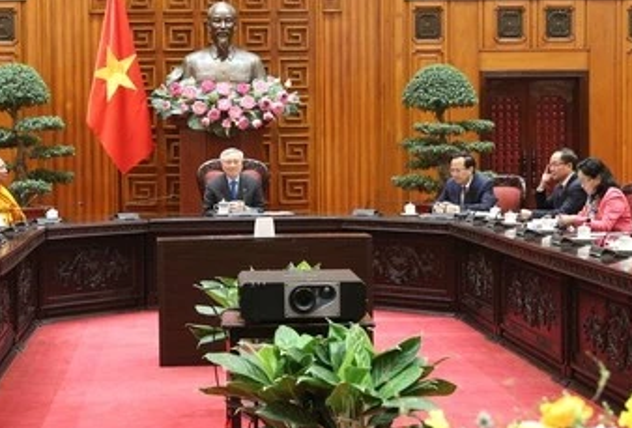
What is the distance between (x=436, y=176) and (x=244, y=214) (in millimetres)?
2695

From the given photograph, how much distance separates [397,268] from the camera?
30.4 feet

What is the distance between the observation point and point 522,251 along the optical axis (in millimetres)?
6967

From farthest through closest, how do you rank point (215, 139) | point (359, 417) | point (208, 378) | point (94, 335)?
1. point (215, 139)
2. point (94, 335)
3. point (208, 378)
4. point (359, 417)

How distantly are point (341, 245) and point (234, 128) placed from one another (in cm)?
320

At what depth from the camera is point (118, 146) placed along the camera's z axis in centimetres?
1048

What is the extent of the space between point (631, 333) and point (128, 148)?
5843mm

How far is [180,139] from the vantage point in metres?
10.1

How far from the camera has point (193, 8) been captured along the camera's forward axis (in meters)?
11.3

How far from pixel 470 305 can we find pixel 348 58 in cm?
354

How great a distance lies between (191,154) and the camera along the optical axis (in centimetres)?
987

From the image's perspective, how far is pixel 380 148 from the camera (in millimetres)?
11506

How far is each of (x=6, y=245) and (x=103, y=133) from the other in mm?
3484

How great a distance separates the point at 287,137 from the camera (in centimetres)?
1141

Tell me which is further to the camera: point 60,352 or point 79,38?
point 79,38

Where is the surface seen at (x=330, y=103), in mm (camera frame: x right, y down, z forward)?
(127, -1006, 11422)

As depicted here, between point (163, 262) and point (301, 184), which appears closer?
point (163, 262)

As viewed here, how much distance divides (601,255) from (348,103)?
19.0 ft

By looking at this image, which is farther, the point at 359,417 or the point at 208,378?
the point at 208,378

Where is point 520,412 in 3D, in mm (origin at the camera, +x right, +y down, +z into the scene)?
(230, 224, 1450)

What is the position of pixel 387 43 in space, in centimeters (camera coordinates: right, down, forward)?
(65, -155, 1141)

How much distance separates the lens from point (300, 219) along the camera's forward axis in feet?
29.5

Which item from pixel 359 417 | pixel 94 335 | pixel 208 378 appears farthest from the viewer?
pixel 94 335
